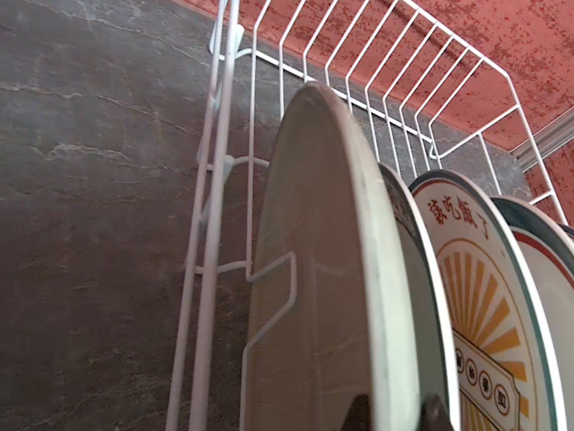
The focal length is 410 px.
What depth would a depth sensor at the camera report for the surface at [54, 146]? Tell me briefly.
The distance from the camera to the surface at [54, 146] is 27.5cm.
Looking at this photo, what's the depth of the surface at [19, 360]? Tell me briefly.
From where the picture was taken, the surface at [19, 360] is about 22.3cm away.
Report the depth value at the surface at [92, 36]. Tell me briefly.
From where the picture was taken, the surface at [92, 36] is about 32.4cm away.
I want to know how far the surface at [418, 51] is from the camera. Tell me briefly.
The estimated depth of the surface at [418, 51] from the camera is 46.1cm.
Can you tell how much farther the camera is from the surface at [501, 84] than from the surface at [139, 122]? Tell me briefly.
The depth of the surface at [501, 84] exceeds that of the surface at [139, 122] by 22.0cm.
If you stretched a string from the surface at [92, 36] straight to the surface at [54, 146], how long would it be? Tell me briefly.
A string stretched from the surface at [92, 36] to the surface at [54, 146] would measure 9.3cm.
